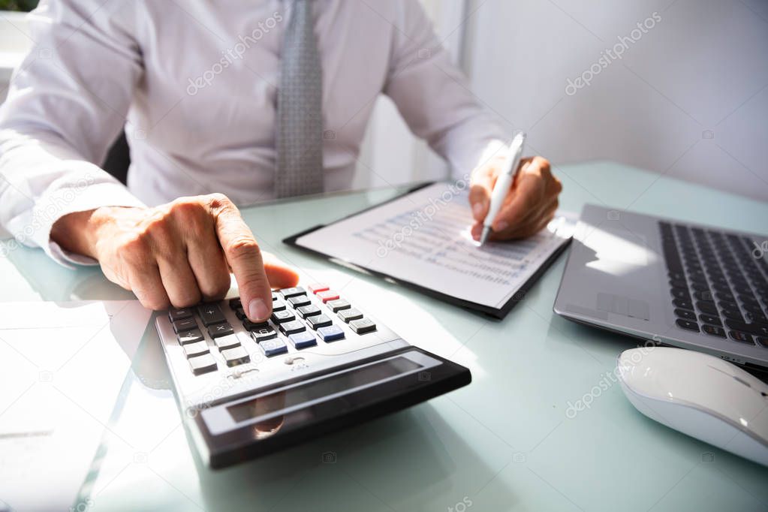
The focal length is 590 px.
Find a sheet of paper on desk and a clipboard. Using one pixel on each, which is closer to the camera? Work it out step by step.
Sheet of paper on desk: pixel (439, 245), depth ≈ 54.0 cm
Clipboard: pixel (426, 289), depth ≈ 45.2 cm
Depths: 45.2 < 54.0
Answer: clipboard
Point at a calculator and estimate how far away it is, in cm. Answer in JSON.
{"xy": [291, 371], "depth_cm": 32.1}
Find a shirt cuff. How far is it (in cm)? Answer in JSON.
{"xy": [74, 204], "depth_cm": 45.9}
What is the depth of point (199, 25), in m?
0.69
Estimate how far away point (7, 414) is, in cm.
30.2
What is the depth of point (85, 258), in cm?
45.9
